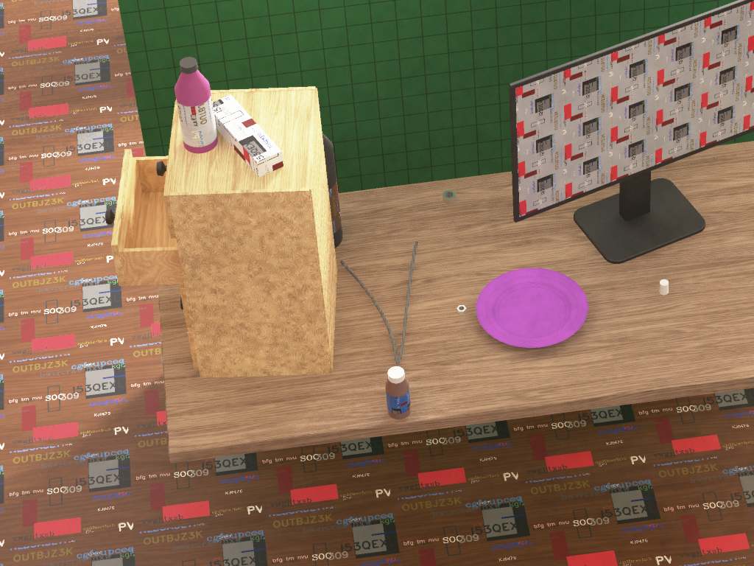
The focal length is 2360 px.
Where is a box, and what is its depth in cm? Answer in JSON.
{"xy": [247, 136], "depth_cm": 411.7}
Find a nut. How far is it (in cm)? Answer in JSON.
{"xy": [449, 194], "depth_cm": 470.4}
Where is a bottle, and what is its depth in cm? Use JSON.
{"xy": [397, 393], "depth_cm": 424.7}
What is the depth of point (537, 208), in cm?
445.8
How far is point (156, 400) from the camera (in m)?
5.31
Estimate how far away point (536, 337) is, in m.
4.41
